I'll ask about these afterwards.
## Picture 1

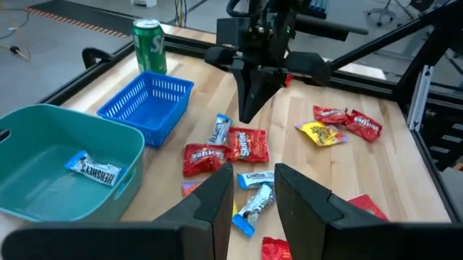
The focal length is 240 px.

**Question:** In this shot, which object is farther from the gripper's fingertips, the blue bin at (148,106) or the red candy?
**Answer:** the blue bin

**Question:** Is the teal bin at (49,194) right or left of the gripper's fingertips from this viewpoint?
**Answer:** left

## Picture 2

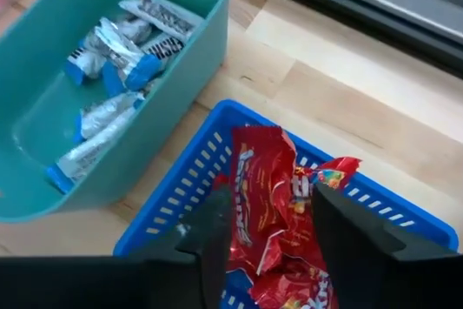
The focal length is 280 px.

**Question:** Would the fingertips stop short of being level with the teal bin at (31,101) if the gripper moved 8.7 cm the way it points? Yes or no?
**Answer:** yes

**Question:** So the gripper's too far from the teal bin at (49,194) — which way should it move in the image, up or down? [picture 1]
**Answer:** down

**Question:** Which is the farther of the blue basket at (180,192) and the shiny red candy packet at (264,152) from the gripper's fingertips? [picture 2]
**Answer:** the blue basket

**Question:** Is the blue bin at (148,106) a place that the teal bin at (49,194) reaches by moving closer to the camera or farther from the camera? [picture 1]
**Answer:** farther

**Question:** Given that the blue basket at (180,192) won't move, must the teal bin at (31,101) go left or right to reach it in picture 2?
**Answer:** right

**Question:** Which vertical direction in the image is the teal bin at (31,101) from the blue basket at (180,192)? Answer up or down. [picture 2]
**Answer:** up

